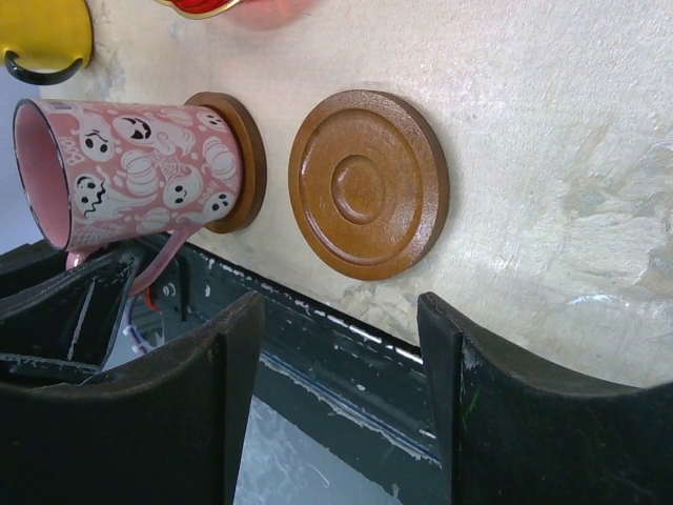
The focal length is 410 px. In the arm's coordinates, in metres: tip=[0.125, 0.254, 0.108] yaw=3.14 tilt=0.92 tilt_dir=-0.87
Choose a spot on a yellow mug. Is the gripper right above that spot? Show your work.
Yellow mug: pixel (45, 34)
Going straight down, the gripper lands at: (459, 254)
Gap right in the picture ≈ -0.394 m
Gap up in the picture ≈ 0.165 m
Picture right, in the arm's axes = (cos(yaw), sin(yaw)) = (cos(3.14), sin(3.14)) = (-1.000, 0.002)
Picture up, in the arm's axes = (-sin(yaw), cos(yaw)) = (-0.002, -1.000)
Move = gap right × picture right + gap up × picture up = -0.394 × (-1.000, 0.002) + 0.165 × (-0.002, -1.000) = (0.394, -0.166) m
Target = tip + move = (0.125, 0.254) + (0.394, -0.166) = (0.519, 0.088) m
Distance to move = √(0.394² + (-0.166)²) = 0.428 m
Lined up (within 0.02 m)? 0.428 ≥ 0.02, so no
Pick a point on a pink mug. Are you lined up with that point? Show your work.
Pink mug: pixel (113, 173)
Going straight down, the gripper lands at: (459, 254)
Gap right in the picture ≈ -0.155 m
Gap up in the picture ≈ 0.043 m
Picture right, in the arm's axes = (cos(yaw), sin(yaw)) = (cos(3.14), sin(3.14)) = (-1.000, 0.002)
Picture up, in the arm's axes = (-sin(yaw), cos(yaw)) = (-0.002, -1.000)
Move = gap right × picture right + gap up × picture up = -0.155 × (-1.000, 0.002) + 0.043 × (-0.002, -1.000) = (0.155, -0.043) m
Target = tip + move = (0.125, 0.254) + (0.155, -0.043) = (0.280, 0.211) m
Distance to move = √(0.155² + (-0.043)²) = 0.161 m
Lined up (within 0.02 m)? 0.161 ≥ 0.02, so no
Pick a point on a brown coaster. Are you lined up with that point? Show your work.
Brown coaster: pixel (368, 162)
Going straight down, the gripper lands at: (459, 254)
Gap right in the picture ≈ -0.053 m
Gap up in the picture ≈ 0.047 m
Picture right, in the arm's axes = (cos(yaw), sin(yaw)) = (cos(3.14), sin(3.14)) = (-1.000, 0.002)
Picture up, in the arm's axes = (-sin(yaw), cos(yaw)) = (-0.002, -1.000)
Move = gap right × picture right + gap up × picture up = -0.053 × (-1.000, 0.002) + 0.047 × (-0.002, -1.000) = (0.053, -0.047) m
Target = tip + move = (0.125, 0.254) + (0.053, -0.047) = (0.178, 0.207) m
Distance to move = √(0.053² + (-0.047)²) = 0.071 m
Lined up (within 0.02 m)? 0.071 ≥ 0.02, so no
